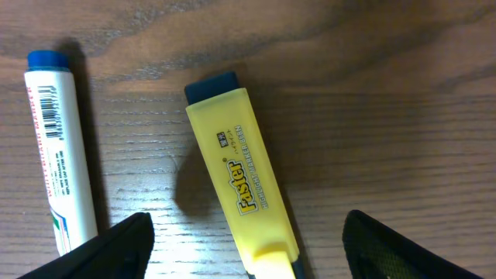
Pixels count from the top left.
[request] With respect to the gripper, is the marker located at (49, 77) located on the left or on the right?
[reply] Left.
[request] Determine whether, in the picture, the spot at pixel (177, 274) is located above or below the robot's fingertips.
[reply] Below.
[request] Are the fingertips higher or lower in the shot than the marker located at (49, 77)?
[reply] Lower.
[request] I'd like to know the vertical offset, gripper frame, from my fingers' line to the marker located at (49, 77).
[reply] Up by 2.0 inches.
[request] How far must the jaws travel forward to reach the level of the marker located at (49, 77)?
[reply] 1.1 inches.
